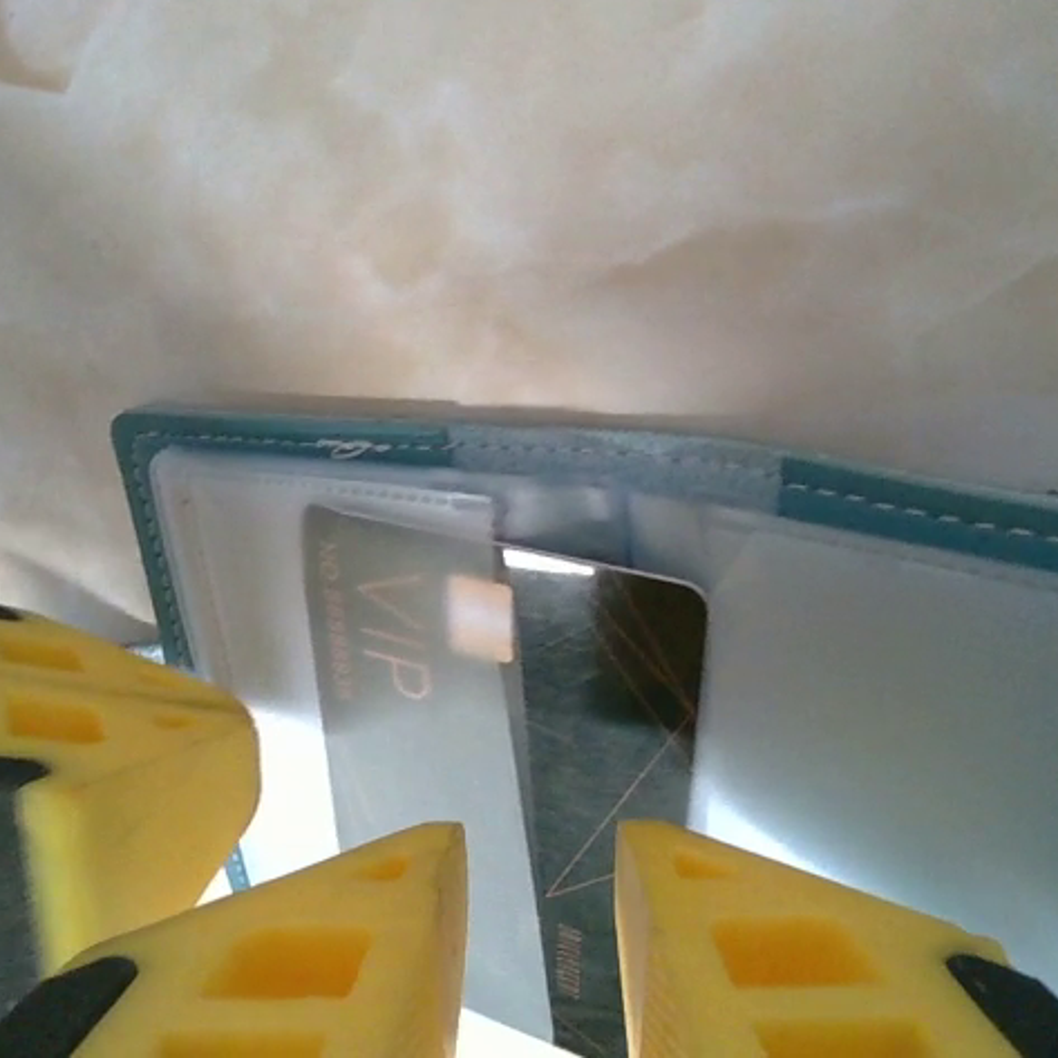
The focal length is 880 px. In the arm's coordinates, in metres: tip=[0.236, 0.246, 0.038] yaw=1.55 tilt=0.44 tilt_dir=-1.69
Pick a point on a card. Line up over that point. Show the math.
Card: at (605, 701)
Where the gripper would land: (610, 754)
Offset right in the image ≈ -0.001 m
Offset up in the image ≈ 0.007 m
Image right, in the arm's axes = (cos(yaw), sin(yaw)) = (cos(1.55), sin(1.55)) = (0.021, 1.000)
Image up, in the arm's axes = (-sin(yaw), cos(yaw)) = (-1.000, 0.021)
Move = offset right × image right + offset up × image up = -0.001 × (0.021, 1.000) + 0.007 × (-1.000, 0.021) = (-0.007, -0.001) m
Goal = tip + move = (0.236, 0.246) + (-0.007, -0.001) = (0.229, 0.245) m
Length of the move = √((-0.007)² + (-0.001)²) = 0.007 m
Lined up before the move (within 0.02 m)? 0.007 < 0.02, so yes
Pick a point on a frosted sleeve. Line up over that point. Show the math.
Frosted sleeve: at (235, 567)
Where the gripper would land: (610, 754)
Offset right in the image ≈ -0.060 m
Offset up in the image ≈ 0.013 m
Image right, in the arm's axes = (cos(yaw), sin(yaw)) = (cos(1.55), sin(1.55)) = (0.021, 1.000)
Image up, in the arm's axes = (-sin(yaw), cos(yaw)) = (-1.000, 0.021)
Move = offset right × image right + offset up × image up = -0.060 × (0.021, 1.000) + 0.013 × (-1.000, 0.021) = (-0.014, -0.060) m
Goal = tip + move = (0.236, 0.246) + (-0.014, -0.060) = (0.222, 0.186) m
Length of the move = √((-0.014)² + (-0.060)²) = 0.062 m
Lined up before the move (within 0.02 m)? 0.062 ≥ 0.02, so no
